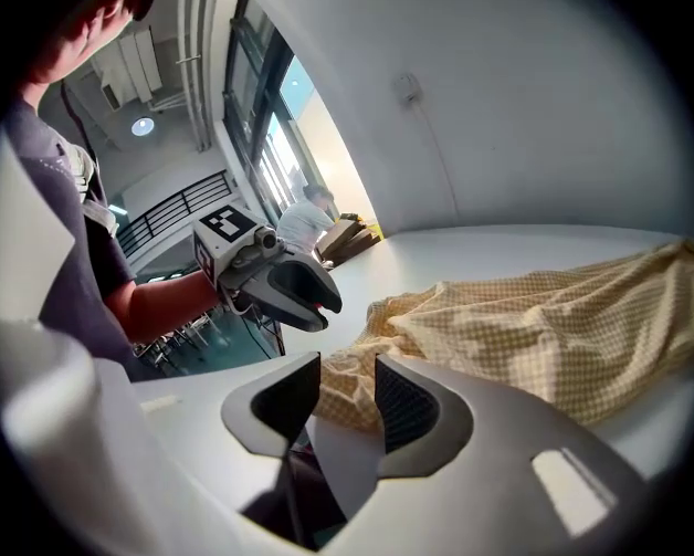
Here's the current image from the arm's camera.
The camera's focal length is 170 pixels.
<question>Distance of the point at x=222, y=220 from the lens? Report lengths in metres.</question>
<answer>0.17 m</answer>
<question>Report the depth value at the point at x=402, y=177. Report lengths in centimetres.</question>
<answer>57 cm</answer>
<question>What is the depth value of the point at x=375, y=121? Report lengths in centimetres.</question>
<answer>50 cm</answer>
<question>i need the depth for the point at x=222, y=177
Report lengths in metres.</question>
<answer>3.49 m</answer>
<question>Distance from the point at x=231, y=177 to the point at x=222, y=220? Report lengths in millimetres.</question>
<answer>5007 mm</answer>
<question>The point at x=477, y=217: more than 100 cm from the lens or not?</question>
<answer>no</answer>
